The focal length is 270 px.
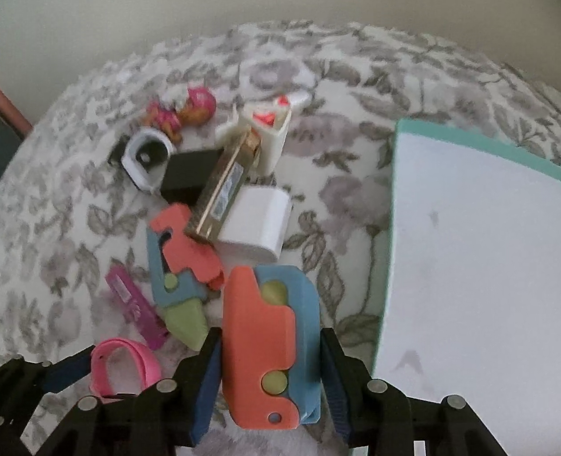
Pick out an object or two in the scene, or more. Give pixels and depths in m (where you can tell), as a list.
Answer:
- orange-and-blue folding toy [263,341]: 0.100 m
- teal-rimmed tray [391,198]

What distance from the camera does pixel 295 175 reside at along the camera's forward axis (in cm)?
20.8

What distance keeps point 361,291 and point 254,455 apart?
122 millimetres

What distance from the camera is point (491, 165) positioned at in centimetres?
17.3

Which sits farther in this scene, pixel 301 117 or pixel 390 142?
pixel 301 117

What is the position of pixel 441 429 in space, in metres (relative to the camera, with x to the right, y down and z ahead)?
(0.050, 0.058, 0.054)

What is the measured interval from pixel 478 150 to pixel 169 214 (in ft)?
0.799

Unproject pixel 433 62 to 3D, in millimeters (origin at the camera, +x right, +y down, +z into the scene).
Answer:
(190, -213, 257)

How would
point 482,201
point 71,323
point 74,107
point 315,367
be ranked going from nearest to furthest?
point 315,367
point 482,201
point 71,323
point 74,107

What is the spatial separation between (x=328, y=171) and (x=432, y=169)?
0.082 metres

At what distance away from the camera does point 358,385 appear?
0.076m

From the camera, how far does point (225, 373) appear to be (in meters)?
0.099

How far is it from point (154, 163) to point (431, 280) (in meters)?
0.255

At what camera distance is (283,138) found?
0.593ft

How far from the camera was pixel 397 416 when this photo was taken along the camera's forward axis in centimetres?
5.8

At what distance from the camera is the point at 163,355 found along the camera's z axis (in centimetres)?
16.1

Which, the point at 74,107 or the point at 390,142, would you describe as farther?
the point at 74,107

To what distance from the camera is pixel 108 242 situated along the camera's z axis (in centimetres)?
21.7
